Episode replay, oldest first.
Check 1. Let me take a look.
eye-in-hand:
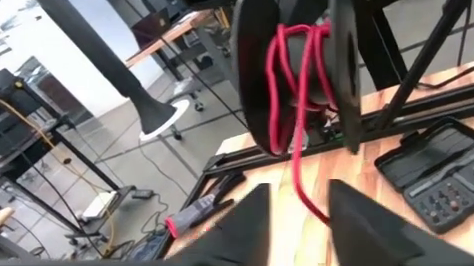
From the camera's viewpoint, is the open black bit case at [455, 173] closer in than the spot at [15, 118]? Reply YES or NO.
YES.
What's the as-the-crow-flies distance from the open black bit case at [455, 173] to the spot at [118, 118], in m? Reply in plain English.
roughly 5.39m
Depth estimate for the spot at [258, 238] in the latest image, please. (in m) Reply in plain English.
0.07m.
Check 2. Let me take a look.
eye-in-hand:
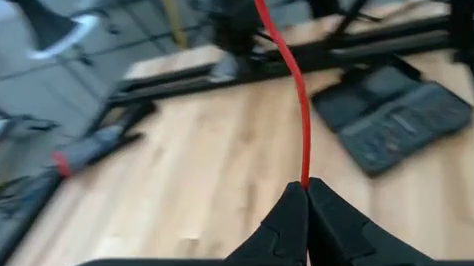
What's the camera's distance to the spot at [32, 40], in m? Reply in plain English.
That's 1.92m.
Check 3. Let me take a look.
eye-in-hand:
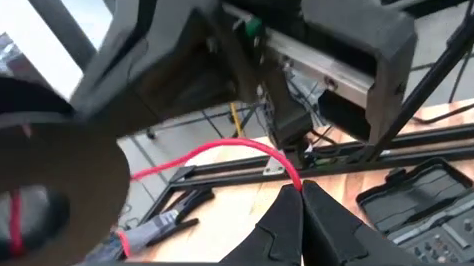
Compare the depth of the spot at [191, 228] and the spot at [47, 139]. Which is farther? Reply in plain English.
The spot at [191, 228] is the farther one.
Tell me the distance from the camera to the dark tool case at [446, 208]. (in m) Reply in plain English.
0.42m or so.
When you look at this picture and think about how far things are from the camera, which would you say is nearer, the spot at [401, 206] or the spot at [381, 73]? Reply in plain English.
The spot at [381, 73] is in front.
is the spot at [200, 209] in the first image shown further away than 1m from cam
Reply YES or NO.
NO.
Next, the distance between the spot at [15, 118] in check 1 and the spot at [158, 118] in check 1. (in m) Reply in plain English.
The distance is about 1.26m.
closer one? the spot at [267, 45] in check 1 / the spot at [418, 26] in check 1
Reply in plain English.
Going with the spot at [267, 45] in check 1.
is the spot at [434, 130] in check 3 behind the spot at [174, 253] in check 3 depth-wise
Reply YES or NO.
NO.
